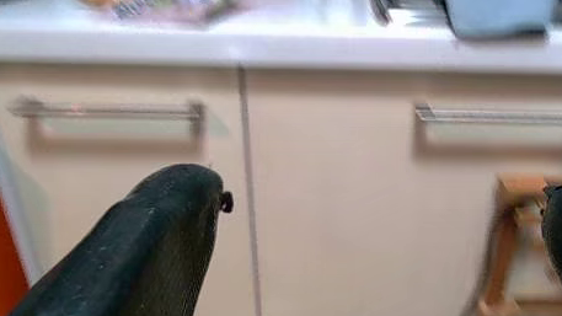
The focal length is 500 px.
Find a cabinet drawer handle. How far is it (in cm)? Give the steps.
Position in the image: (31, 108)
Edge pixels: (14, 101), (204, 118)
Apparent size = √((204 − 14)² + (118 − 101)²) = 191 px
Real size ≈ 20.4 cm
Distance from the camera = focal length × real size ÷ apparent size = 500 × 20.4 ÷ 191 = 53.4 cm
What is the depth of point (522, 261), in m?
0.591
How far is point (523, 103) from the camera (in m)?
0.519
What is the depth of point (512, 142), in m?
0.538
